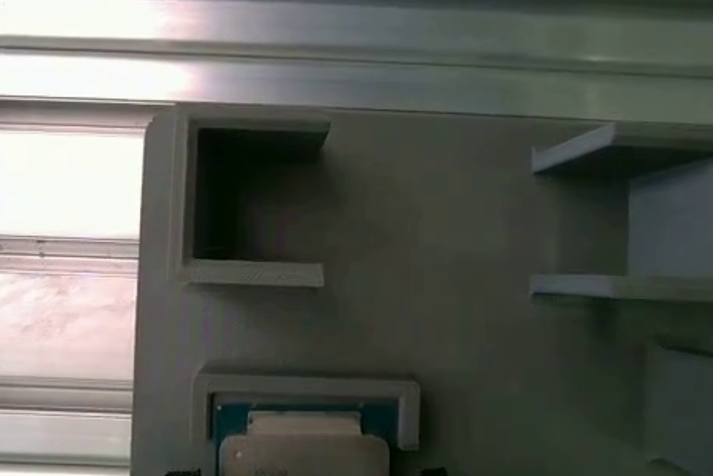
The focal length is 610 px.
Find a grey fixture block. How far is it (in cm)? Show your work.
Pixel: (692, 184)
Opposite edges: (644, 299), (646, 131)
Apparent size = sqrt((646 - 644)^2 + (299 - 131)^2) = 168 px
True size: about 3.6 cm
Distance from the camera = focal length * true size / apparent size = 610 * 3.6 / 168 = 13.1 cm
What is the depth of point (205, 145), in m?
0.14
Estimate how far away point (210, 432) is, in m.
0.16
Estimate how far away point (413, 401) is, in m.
0.16
